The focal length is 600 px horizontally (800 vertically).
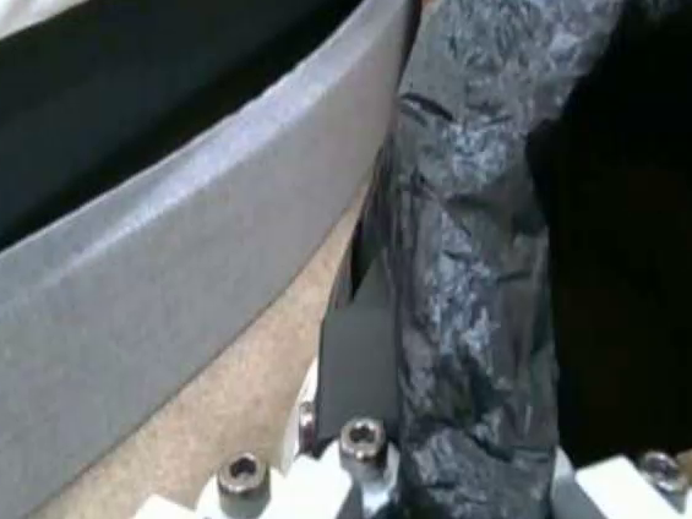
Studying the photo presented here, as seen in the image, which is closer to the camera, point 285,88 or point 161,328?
point 161,328

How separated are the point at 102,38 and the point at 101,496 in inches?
12.30

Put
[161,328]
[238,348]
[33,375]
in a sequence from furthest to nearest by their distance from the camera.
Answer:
[238,348] > [161,328] > [33,375]

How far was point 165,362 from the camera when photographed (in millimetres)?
612

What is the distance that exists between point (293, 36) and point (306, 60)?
1.13 inches

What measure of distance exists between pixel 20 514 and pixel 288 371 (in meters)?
0.280

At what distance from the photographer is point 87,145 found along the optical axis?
0.518m

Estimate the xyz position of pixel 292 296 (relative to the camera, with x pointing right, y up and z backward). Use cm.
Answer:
(-6.6, -3.5, -74.7)

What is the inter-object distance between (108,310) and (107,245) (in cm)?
4.7

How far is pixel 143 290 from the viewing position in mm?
562

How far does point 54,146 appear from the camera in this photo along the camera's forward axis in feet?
1.613

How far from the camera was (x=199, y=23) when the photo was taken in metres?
0.582

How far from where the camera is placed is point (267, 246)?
2.283 ft

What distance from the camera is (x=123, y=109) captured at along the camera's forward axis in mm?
537

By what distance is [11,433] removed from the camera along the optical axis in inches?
19.59

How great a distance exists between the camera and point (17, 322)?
47.2cm

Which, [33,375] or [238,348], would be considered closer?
[33,375]

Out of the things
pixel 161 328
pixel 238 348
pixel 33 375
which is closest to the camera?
pixel 33 375

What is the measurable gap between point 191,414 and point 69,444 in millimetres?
123

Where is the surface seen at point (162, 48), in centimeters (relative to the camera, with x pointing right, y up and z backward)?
(-16.7, 14.4, -55.4)

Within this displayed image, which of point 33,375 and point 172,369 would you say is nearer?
point 33,375

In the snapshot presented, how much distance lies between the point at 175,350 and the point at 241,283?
97 millimetres

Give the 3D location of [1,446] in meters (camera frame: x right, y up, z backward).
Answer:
(-0.286, -0.117, -0.493)
